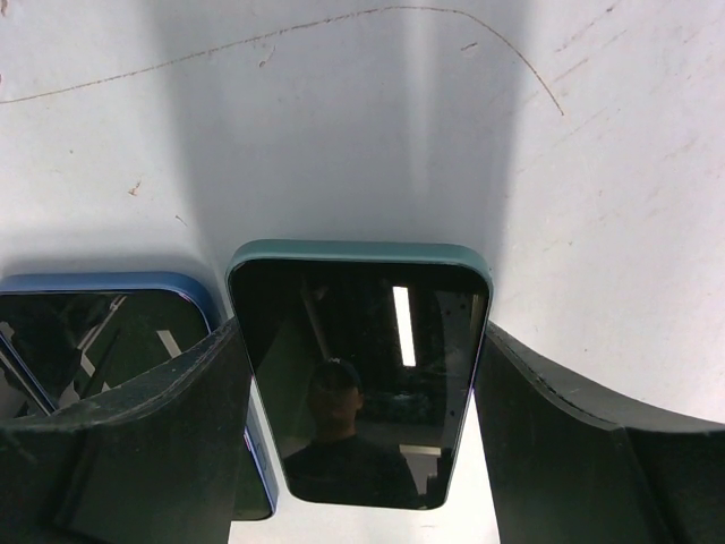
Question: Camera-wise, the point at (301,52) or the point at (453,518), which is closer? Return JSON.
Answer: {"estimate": "point at (301,52)"}

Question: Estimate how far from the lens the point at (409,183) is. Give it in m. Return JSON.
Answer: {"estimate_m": 0.13}

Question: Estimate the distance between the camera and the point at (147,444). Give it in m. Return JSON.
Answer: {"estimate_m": 0.07}

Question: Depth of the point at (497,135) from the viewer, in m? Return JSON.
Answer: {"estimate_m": 0.12}

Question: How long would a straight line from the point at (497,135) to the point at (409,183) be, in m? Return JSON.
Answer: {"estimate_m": 0.03}

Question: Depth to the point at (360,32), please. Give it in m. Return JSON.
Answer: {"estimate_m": 0.10}

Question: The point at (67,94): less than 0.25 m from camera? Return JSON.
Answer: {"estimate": true}

